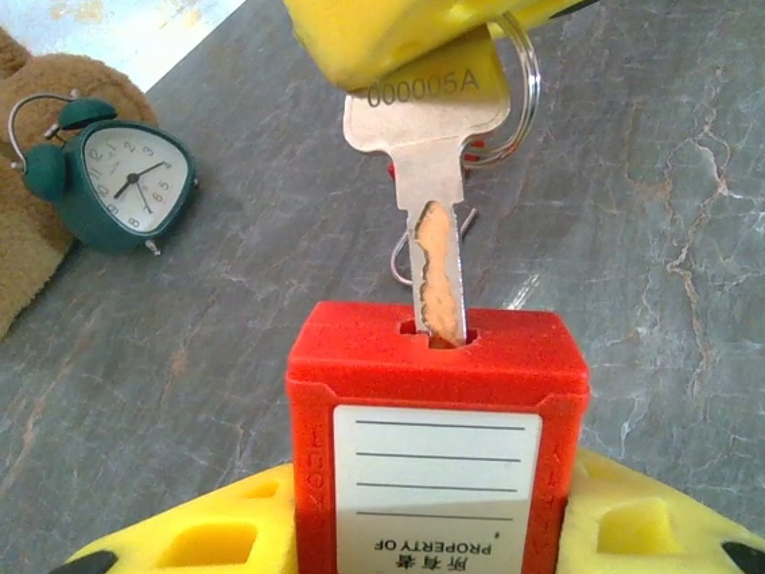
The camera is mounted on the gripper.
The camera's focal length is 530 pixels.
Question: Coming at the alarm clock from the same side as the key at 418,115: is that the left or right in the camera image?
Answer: Right

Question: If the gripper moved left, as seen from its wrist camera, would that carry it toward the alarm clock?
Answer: Yes

